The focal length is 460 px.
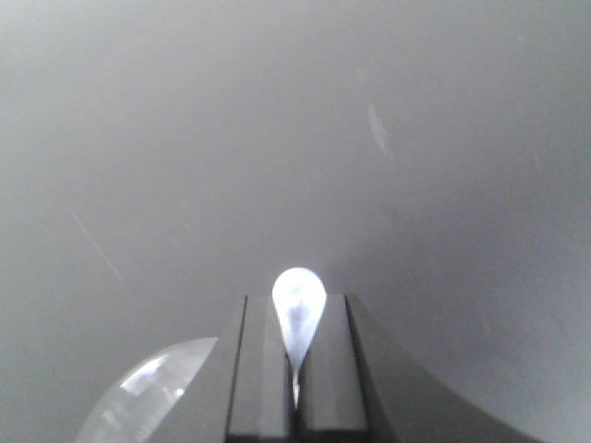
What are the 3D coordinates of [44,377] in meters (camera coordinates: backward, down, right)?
(-0.254, 0.095, -0.138)

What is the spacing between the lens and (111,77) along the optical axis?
350mm

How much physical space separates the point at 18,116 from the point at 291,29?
8.59 inches

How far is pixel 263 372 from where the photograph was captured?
84 millimetres

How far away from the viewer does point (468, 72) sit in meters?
0.295

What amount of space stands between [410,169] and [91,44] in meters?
0.272

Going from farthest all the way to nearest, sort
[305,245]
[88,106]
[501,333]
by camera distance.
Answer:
[88,106]
[305,245]
[501,333]

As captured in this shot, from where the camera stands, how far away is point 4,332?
0.263 metres

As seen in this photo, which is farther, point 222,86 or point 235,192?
point 222,86

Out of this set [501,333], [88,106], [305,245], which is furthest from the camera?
[88,106]

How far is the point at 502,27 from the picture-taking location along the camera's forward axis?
12.54 inches

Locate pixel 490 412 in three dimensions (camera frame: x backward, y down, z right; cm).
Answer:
(-23.4, 10.5, 10.0)

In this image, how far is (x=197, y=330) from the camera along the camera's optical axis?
26.9 centimetres

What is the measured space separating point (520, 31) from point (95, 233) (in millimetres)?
308

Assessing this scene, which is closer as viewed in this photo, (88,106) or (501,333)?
(501,333)

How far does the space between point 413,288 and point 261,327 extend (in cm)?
17.6

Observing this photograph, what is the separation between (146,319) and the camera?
10.29 inches

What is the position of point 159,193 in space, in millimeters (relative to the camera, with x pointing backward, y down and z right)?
(-288, -9, -85)

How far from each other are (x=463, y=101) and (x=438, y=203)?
73 millimetres

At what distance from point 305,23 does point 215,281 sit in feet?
0.673

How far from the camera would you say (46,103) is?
35.1cm

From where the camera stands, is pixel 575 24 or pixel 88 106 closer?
pixel 575 24

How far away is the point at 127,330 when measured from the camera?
26.1 cm
